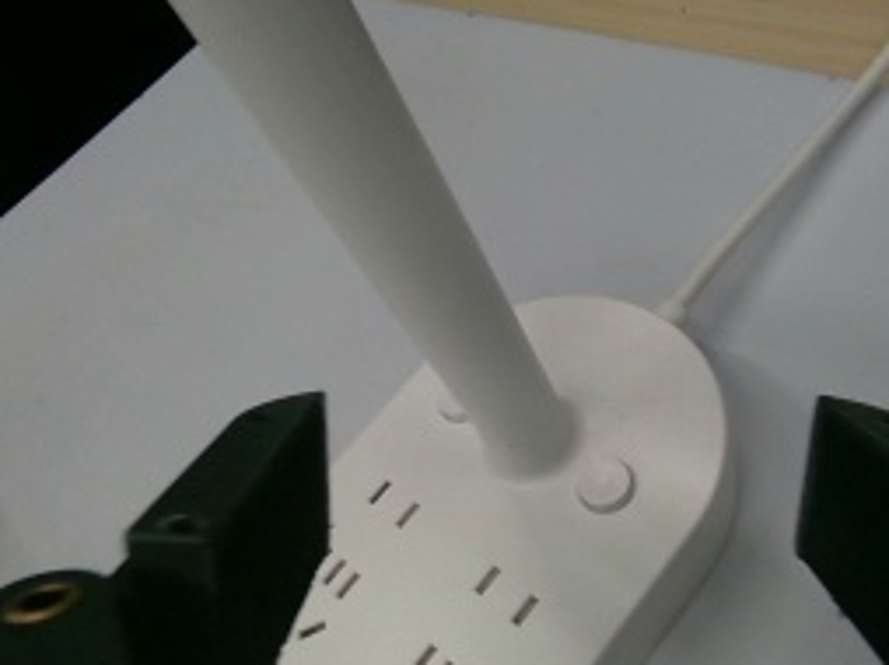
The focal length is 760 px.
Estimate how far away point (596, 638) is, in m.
0.171
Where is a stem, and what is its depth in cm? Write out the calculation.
Position in the image: (362, 176)
Edges: (333, 230), (433, 160)
Apparent size = √((433 − 333)² + (230 − 160)²) = 122 px
Physical size ≈ 2.1 cm
Distance = focal length × physical size ÷ apparent size = 760 × 2.1 ÷ 122 = 13.1 cm
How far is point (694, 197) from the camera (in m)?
0.273
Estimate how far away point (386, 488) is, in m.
0.214
